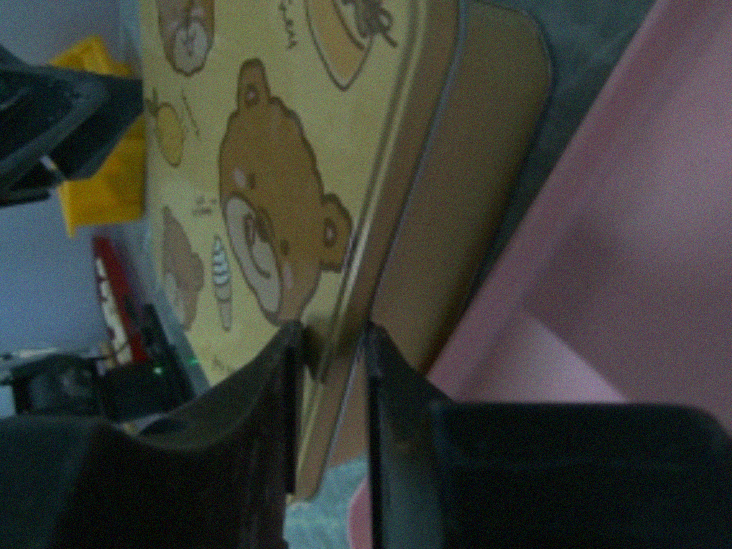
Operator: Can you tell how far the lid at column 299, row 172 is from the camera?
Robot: That's 14.3 centimetres.
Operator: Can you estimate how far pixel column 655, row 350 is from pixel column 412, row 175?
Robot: Estimated: 7.9 centimetres.
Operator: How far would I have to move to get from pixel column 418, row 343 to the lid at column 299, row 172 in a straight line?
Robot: About 7.1 centimetres apart.
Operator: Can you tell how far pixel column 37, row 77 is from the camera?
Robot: I'd say 23.0 centimetres.
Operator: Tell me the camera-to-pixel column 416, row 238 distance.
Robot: Approximately 13.6 centimetres.
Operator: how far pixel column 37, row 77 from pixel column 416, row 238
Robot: Approximately 21.2 centimetres.
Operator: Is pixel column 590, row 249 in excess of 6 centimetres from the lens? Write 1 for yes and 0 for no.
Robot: 1
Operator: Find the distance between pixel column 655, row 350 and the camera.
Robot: Roughly 13.0 centimetres from the viewpoint.
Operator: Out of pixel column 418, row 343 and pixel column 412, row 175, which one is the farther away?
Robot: My answer is pixel column 418, row 343.
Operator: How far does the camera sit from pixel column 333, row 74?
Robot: Around 12.3 centimetres.
